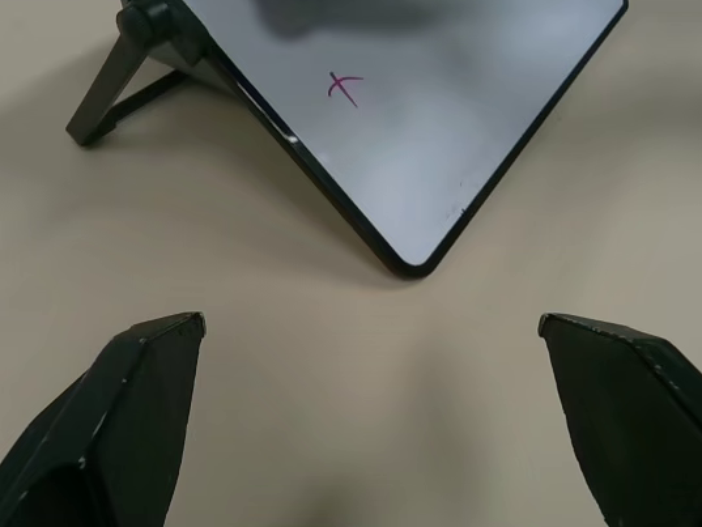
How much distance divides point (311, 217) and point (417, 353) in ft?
0.236

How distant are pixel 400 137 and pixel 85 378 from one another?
0.150 metres

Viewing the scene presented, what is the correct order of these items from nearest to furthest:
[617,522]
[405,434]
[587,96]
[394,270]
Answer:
[617,522] < [405,434] < [394,270] < [587,96]

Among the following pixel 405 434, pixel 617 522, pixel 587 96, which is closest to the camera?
pixel 617 522

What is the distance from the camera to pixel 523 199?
0.706ft

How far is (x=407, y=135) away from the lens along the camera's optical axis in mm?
194

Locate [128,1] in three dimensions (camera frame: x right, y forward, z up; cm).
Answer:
(-6.7, 15.5, 7.9)

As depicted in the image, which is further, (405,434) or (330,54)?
(330,54)

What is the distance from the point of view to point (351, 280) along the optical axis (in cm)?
18.8

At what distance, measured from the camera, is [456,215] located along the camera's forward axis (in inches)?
7.76

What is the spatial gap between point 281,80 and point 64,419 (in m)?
0.136

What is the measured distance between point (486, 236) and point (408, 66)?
0.072 meters

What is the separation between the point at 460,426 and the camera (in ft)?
0.468

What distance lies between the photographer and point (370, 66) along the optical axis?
19.1cm

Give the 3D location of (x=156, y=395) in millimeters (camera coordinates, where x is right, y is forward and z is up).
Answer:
(-28, 74, -19)

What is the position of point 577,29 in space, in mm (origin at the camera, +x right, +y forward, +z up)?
(112, 263, 116)

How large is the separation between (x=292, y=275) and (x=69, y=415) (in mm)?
129

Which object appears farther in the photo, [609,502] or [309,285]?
[309,285]

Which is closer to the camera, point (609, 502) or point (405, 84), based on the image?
point (609, 502)

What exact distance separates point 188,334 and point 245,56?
0.348 feet

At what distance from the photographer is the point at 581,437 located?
0.088 meters

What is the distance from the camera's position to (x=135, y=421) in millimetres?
66

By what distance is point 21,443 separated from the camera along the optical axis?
5.8 cm
